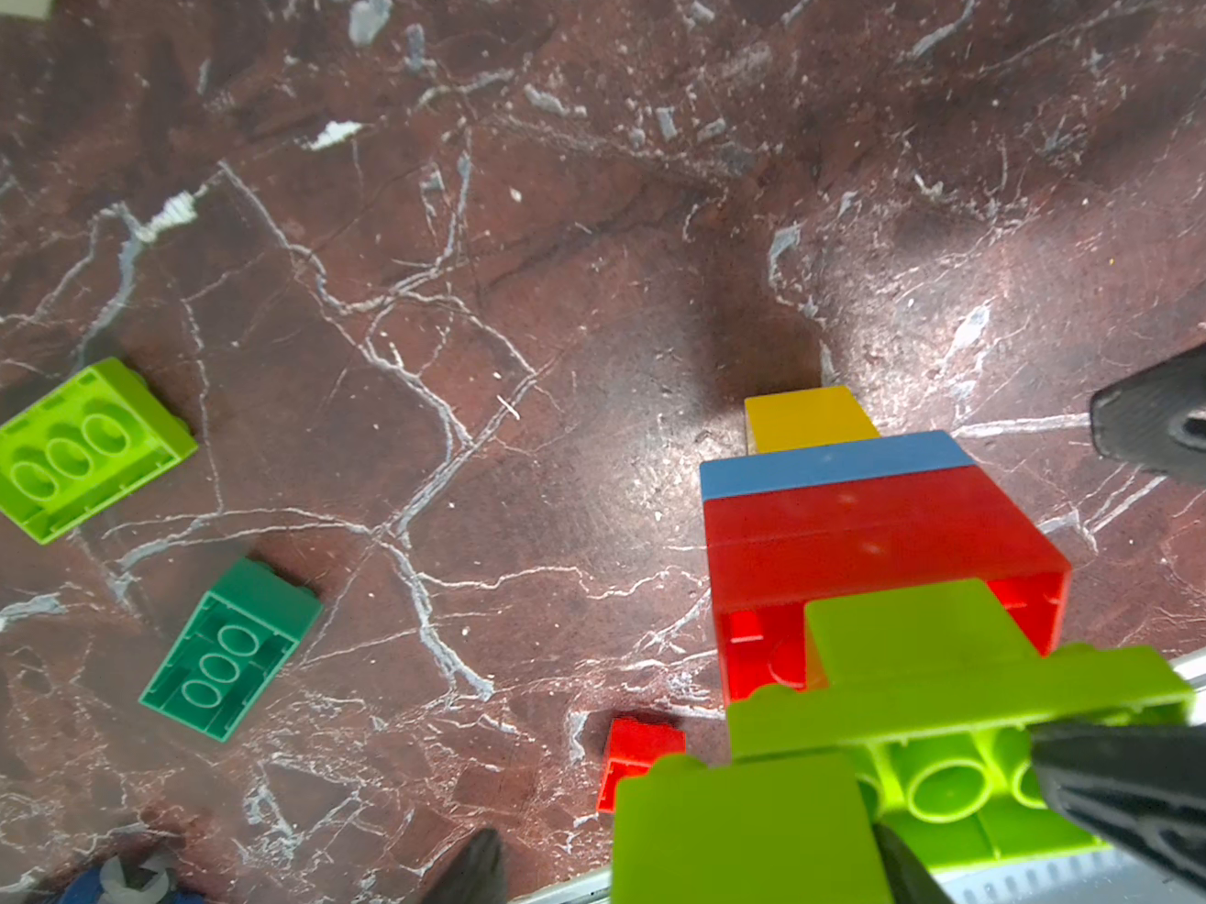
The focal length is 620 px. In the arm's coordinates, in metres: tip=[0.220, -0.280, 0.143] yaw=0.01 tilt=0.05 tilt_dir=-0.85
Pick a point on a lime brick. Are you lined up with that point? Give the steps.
Lime brick: at (98, 438)
Going straight down, the gripper lands at: (682, 852)
Error right in the image ~ -0.173 m
Error up in the image ~ 0.016 m
Image right, in the arm's axes = (cos(yaw), sin(yaw)) = (cos(0.01), sin(0.01)) = (1.000, 0.010)
Image up, in the arm's axes = (-sin(yaw), cos(yaw)) = (-0.010, 1.000)
Move = error right * image right + error up * image up = -0.173 * (1.000, 0.010) + 0.016 * (-0.010, 1.000) = (-0.173, 0.014) m
New position = tip + move = (0.220, -0.280) + (-0.173, 0.014) = (0.047, -0.266) m
Distance to move = sqrt((-0.173)**2 + 0.014**2) = 0.174 m
Lined up (within 0.02 m)? 0.174 >= 0.02, so no
